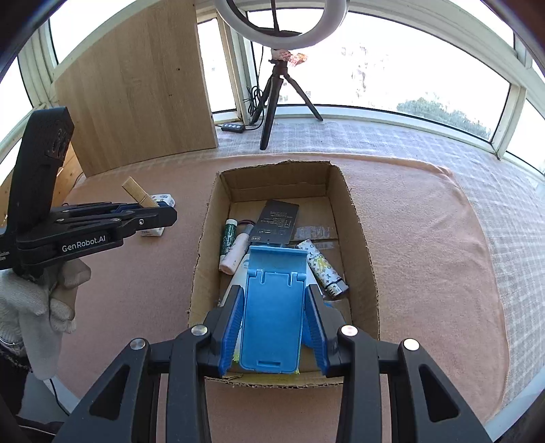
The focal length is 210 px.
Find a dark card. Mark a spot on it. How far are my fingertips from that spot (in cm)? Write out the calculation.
Where the fingertips would meet: at (275, 294), depth: about 12.9 cm
Dark card: at (278, 222), depth: about 27.5 cm
Ahead = object depth - fingertip depth = 27.5 - 12.9 = 14.6 cm
Right of the fingertips: about 0.5 cm
Down from the fingertips: about -5.5 cm
Total distance = sqrt(ahead^2 + right^2 + down^2) = sqrt(14.6^2 + 0.5^2 + (-5.5)^2) = 15.6 cm
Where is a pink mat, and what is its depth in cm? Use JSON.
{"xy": [426, 239], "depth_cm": 25.9}
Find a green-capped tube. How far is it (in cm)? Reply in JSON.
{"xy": [229, 239], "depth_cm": 26.7}
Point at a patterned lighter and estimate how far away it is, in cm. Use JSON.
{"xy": [324, 269], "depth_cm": 23.9}
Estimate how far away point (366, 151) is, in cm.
38.7
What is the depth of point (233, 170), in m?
0.28
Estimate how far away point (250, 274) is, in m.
0.12
